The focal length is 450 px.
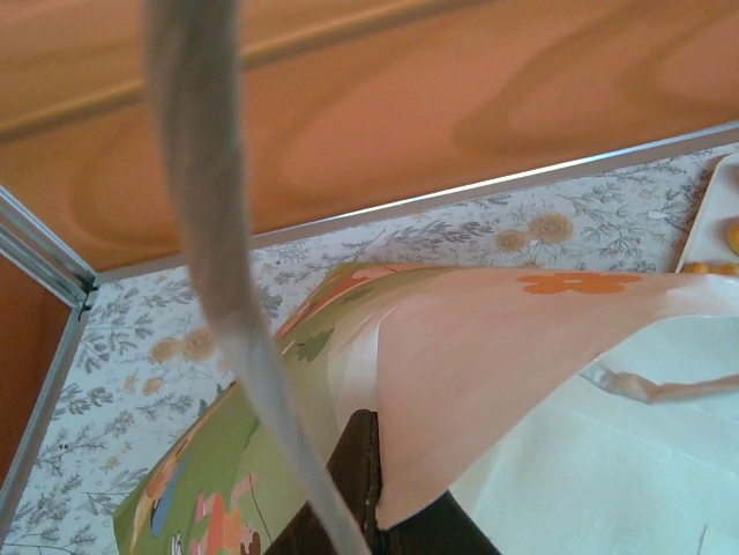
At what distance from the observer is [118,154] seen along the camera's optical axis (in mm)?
453

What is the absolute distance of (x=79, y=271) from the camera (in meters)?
0.56

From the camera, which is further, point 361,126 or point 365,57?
point 361,126

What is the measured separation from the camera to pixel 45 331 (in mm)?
527

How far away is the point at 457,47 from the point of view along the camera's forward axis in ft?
1.33

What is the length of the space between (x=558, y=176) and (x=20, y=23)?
50.0 cm

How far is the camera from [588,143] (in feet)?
1.60

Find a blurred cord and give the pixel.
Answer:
(221, 267)

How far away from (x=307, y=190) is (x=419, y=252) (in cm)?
15.3

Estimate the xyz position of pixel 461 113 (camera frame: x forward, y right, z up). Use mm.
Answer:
(453, 92, 164)

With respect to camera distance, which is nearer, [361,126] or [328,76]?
[328,76]

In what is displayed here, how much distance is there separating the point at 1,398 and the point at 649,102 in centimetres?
72.8

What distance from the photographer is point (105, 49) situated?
0.37m

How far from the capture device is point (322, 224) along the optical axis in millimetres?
515

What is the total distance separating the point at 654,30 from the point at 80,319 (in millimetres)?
672

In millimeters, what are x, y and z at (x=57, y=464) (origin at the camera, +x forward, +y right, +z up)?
(394, -277, -166)

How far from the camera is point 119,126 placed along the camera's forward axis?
43.0cm

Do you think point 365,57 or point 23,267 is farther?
point 23,267
